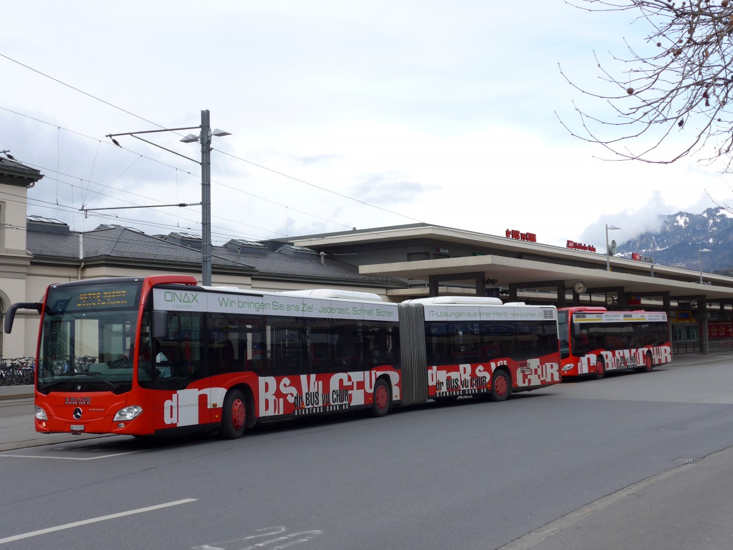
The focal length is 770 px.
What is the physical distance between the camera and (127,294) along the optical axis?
13164 mm

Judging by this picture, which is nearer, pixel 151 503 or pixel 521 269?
pixel 151 503

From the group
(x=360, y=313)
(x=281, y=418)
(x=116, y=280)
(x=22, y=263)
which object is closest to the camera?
(x=116, y=280)

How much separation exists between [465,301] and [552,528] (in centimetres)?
1530

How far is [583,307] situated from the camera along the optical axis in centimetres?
3447

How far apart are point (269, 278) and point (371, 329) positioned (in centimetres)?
2574

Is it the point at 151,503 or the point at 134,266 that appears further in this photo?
the point at 134,266

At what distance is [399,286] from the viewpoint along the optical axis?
2045 inches

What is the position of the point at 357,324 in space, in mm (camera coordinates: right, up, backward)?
(-226, -1173, -18328)

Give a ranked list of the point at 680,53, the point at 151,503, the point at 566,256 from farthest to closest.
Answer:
the point at 566,256
the point at 151,503
the point at 680,53

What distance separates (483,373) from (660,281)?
33560 mm

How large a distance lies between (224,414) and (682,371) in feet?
96.8

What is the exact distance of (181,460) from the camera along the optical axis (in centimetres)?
1177

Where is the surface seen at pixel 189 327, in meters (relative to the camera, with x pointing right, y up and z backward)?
(-3.17, -0.94, -13.79)

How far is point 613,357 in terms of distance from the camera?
119 feet

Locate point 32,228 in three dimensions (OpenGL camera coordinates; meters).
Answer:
(-16.09, 2.25, -36.97)

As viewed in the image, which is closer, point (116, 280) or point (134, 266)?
point (116, 280)

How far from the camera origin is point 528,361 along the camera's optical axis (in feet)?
80.0

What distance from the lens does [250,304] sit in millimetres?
15305

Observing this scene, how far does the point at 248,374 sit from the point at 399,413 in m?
6.08

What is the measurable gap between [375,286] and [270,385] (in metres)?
35.4

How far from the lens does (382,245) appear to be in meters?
55.7

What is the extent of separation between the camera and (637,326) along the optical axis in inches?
1518
